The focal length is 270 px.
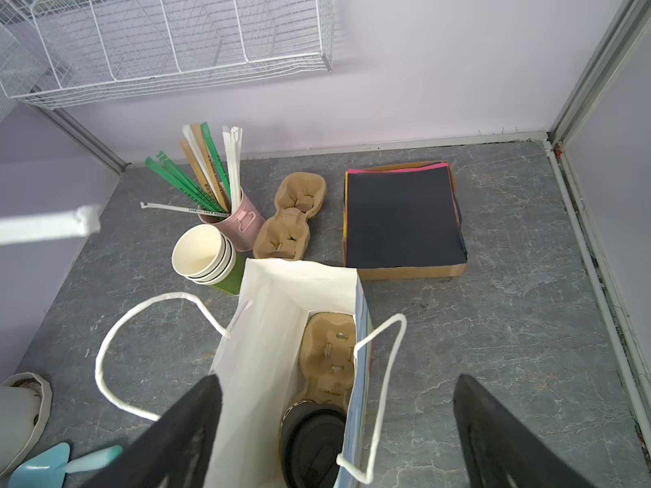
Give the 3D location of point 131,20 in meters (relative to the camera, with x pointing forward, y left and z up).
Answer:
(0.518, 0.363, 0.395)

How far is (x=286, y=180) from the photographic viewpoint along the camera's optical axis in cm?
60.8

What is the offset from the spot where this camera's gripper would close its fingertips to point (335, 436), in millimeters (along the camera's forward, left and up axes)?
(218, -9, -154)

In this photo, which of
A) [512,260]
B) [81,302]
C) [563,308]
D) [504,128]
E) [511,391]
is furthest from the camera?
[81,302]

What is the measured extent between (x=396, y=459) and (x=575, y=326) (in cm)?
33.2

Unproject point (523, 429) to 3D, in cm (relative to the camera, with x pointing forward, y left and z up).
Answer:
(6.7, -4.9, -4.3)

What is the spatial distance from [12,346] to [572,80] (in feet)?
4.23

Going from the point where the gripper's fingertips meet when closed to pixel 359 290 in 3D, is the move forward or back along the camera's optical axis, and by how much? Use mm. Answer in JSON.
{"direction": "forward", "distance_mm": 148}

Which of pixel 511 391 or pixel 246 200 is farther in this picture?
pixel 246 200

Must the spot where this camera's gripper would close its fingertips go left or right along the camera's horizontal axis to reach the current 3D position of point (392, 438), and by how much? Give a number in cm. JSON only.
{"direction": "right", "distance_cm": 9.7}

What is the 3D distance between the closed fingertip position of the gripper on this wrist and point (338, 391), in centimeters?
35.6

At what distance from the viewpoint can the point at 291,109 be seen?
640 millimetres

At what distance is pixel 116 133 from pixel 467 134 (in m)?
0.93

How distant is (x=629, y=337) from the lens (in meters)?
0.43

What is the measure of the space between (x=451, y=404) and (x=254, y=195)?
56.4 cm

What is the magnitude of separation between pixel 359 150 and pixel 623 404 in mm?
617

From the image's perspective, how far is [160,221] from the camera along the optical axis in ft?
2.35

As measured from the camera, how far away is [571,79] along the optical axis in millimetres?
498

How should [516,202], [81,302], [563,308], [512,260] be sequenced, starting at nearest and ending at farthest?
1. [563,308]
2. [512,260]
3. [516,202]
4. [81,302]

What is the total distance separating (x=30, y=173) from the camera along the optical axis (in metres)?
0.69

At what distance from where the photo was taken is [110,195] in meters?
0.81

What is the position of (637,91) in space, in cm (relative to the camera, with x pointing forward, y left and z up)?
(40.3, -49.4, 22.6)

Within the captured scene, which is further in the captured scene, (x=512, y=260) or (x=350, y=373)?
(x=512, y=260)

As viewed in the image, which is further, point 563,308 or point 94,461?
point 94,461

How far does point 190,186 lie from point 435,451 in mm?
574

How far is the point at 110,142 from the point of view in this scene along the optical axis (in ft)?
2.68

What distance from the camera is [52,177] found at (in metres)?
0.73
